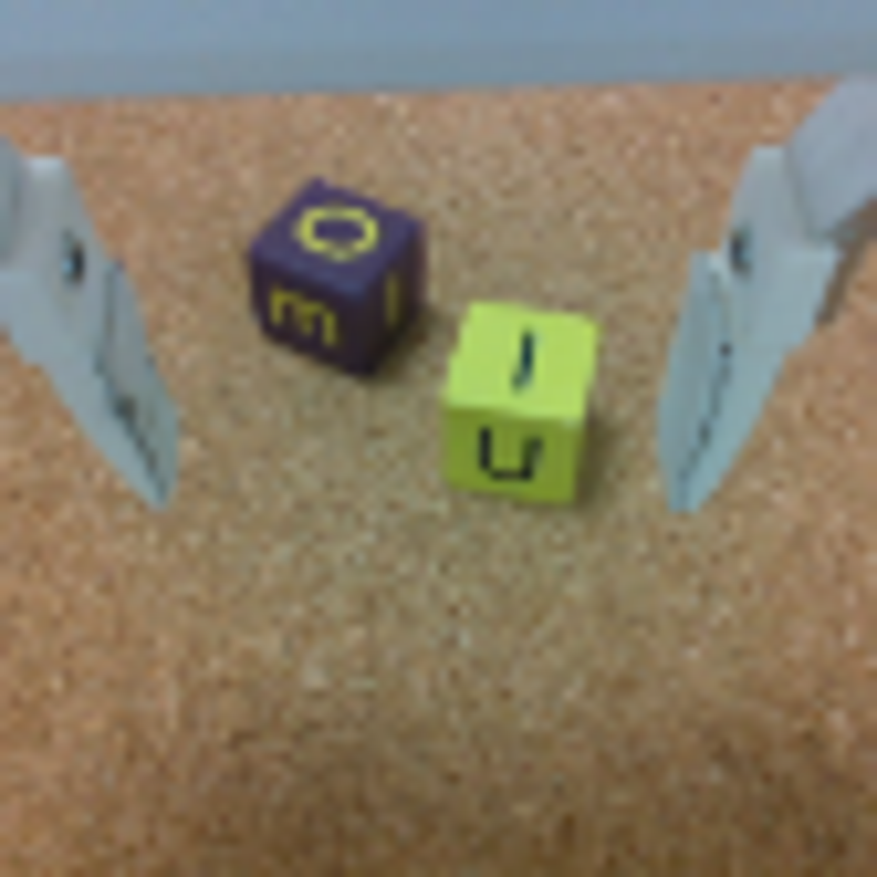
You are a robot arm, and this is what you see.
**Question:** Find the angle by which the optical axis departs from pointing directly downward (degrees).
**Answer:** 37

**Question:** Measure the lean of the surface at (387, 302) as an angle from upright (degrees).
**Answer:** 0

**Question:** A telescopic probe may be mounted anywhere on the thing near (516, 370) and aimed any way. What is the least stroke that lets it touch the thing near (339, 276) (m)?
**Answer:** 0.015

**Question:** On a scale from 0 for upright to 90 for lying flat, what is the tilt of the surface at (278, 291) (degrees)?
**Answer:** 1

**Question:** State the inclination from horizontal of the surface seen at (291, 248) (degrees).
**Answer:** 3

